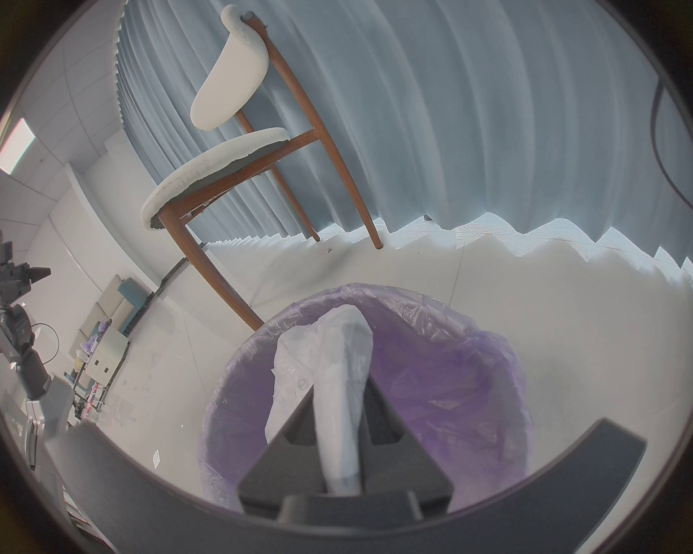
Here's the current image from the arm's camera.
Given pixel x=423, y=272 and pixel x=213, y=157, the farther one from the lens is pixel x=423, y=272.
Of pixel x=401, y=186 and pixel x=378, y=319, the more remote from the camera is pixel x=401, y=186.
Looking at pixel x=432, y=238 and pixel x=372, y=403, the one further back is pixel x=432, y=238.
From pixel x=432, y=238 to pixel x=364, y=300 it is 48.5 cm.
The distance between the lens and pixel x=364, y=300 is 15.3 cm.
